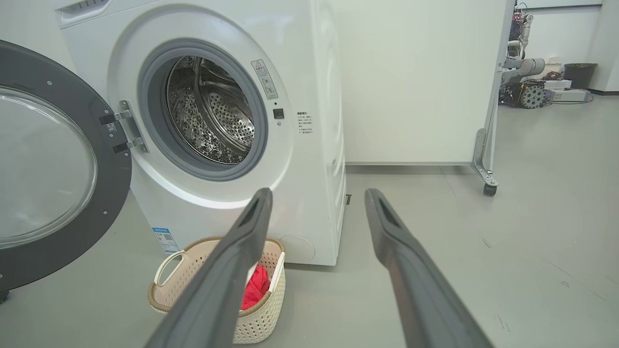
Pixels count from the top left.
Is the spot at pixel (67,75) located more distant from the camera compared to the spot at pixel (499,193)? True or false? false
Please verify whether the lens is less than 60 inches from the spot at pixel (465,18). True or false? true
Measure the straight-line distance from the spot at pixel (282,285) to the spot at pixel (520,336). 21 inches
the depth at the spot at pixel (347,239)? 32 inches
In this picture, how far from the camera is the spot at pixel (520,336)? 19 inches
